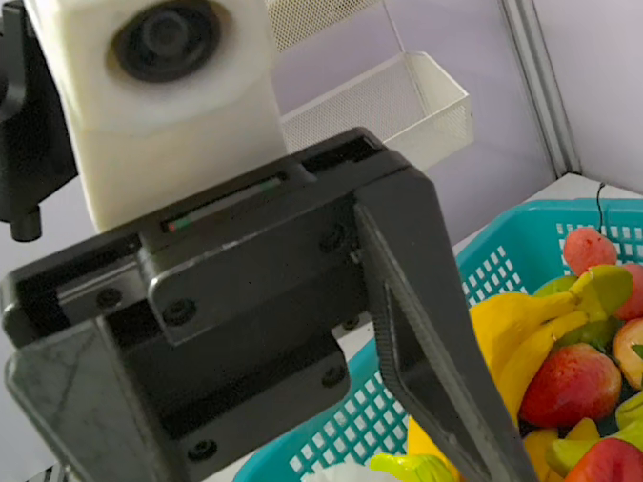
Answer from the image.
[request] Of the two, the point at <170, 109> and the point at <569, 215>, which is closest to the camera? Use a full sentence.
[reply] Out of the point at <170, 109> and the point at <569, 215>, closest to the camera is the point at <170, 109>.
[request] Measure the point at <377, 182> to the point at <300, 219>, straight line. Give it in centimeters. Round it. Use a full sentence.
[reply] From the point at <377, 182> to the point at <300, 219> it is 2 cm.
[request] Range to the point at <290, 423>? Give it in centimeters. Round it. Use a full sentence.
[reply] The depth at the point at <290, 423> is 19 cm.
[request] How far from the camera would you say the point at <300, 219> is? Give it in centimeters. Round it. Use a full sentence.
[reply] The distance from the camera to the point at <300, 219> comes out to 15 cm.
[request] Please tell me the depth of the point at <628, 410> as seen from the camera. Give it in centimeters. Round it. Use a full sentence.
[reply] The point at <628, 410> lies at roughly 42 cm from the camera.
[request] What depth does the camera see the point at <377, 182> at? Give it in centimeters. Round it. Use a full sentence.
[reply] The camera sees the point at <377, 182> at a depth of 16 cm.
